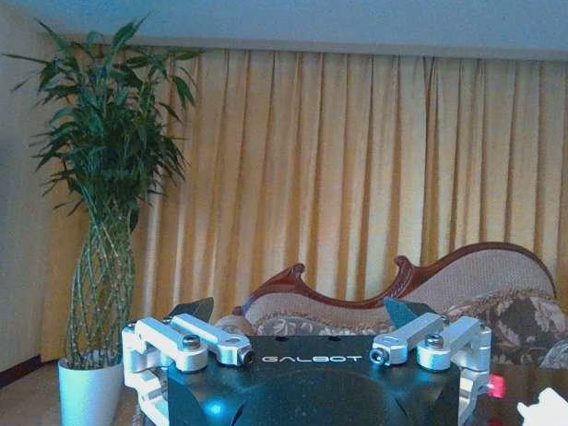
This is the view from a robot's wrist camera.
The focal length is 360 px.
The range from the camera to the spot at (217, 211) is 255.9 centimeters.
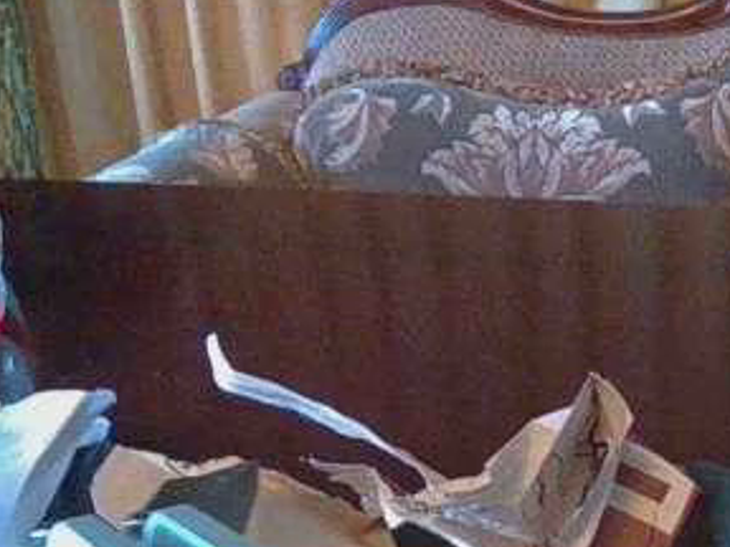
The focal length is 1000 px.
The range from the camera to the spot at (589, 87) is 145.3 centimeters.
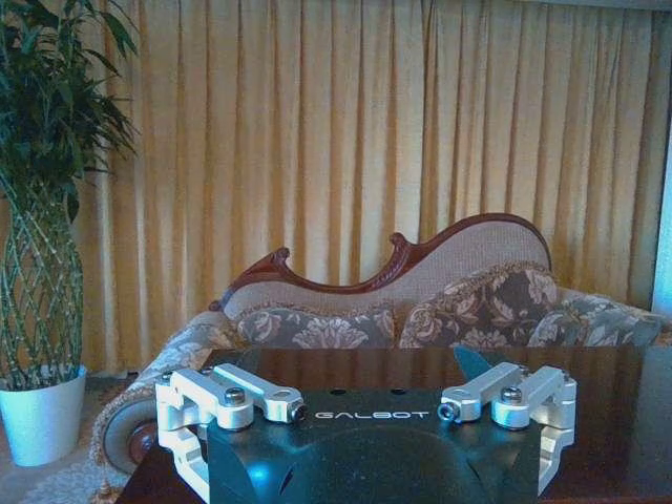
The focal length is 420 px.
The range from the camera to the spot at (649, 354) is 83.9 centimeters.
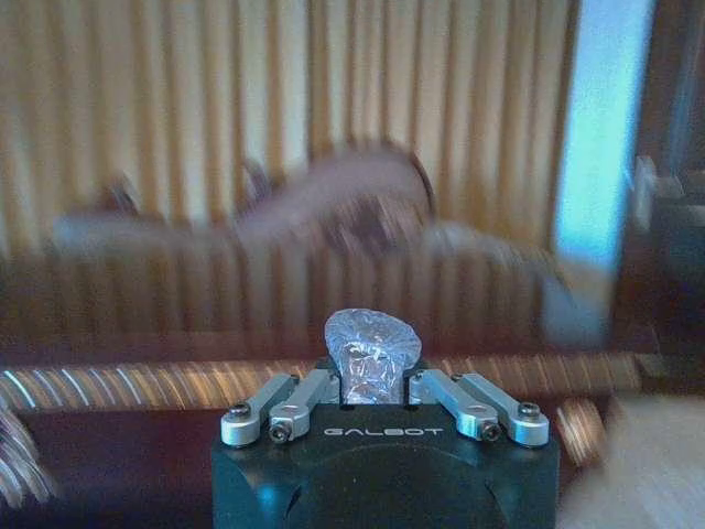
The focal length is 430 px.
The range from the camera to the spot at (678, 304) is 176.2 centimeters.
